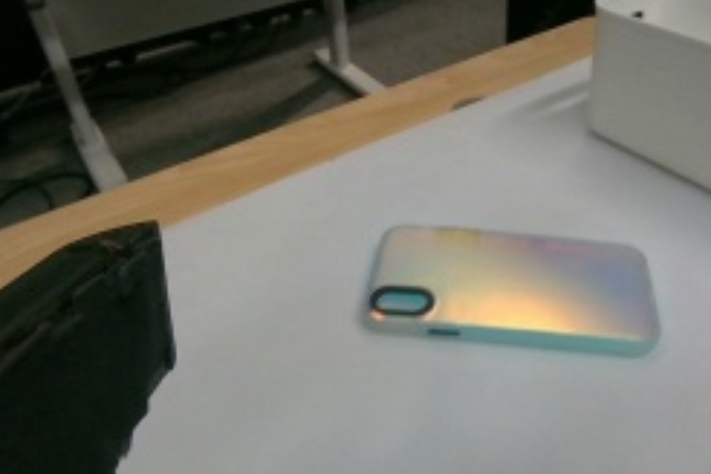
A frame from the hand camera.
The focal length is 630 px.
Can u tell how long the phone at column 518, row 290 is
No need to be exact. Say it as you would aloud.
Answer:
one hundred forty-three millimetres
